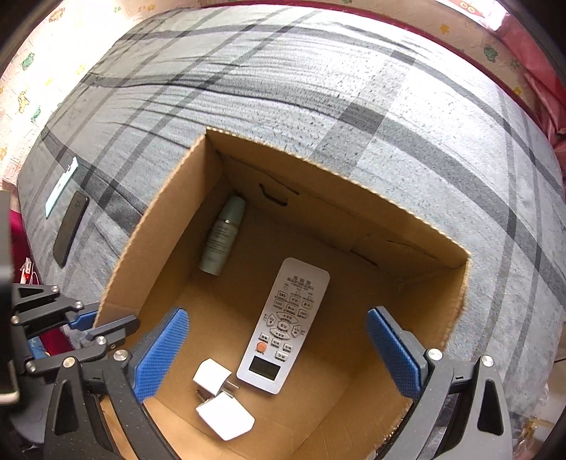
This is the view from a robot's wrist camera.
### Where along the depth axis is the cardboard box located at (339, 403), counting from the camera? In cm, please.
approximately 17.7 centimeters

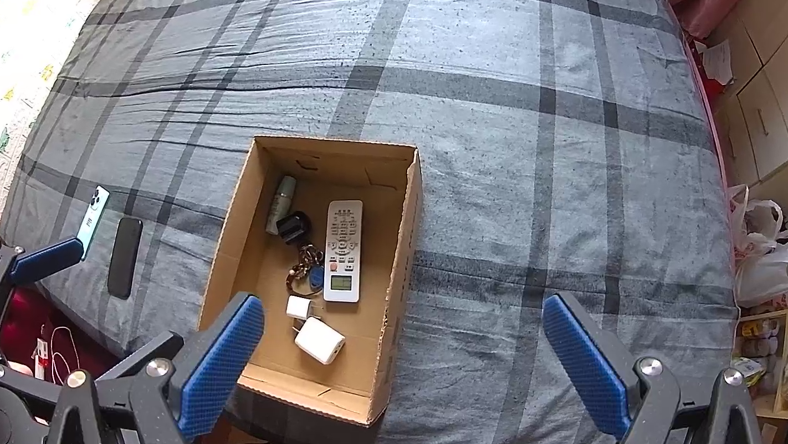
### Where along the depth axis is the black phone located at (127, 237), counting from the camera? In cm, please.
approximately 48.7 centimeters

